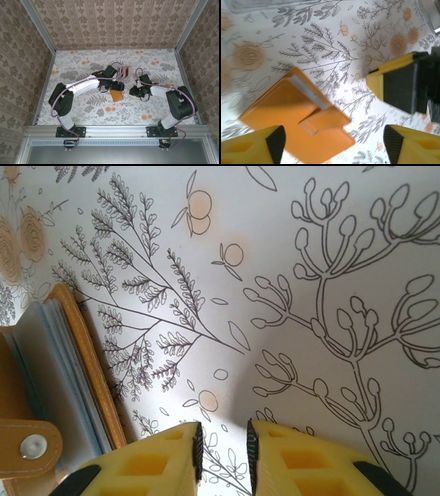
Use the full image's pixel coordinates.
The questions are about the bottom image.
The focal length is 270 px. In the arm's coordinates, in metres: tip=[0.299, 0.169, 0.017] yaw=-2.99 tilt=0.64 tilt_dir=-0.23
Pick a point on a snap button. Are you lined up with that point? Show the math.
Snap button: pixel (31, 446)
Spot straight below the gripper: (235, 424)
Error right in the image ≈ -0.075 m
Error up in the image ≈ -0.015 m
Image right, in the arm's axes = (cos(yaw), sin(yaw)) = (cos(-2.99), sin(-2.99)) = (-0.989, -0.151)
Image up, in the arm's axes = (-sin(yaw), cos(yaw)) = (0.151, -0.989)
Move = error right · image right + error up · image up = -0.075 · (-0.989, -0.151) + (-0.015) · (0.151, -0.989) = (0.072, 0.026) m
Goal = tip + move = (0.299, 0.169) + (0.072, 0.026) = (0.371, 0.195) m
Distance to move = √(0.072² + 0.026²) = 0.077 m
Lined up (within 0.02 m)? 0.077 ≥ 0.02, so no
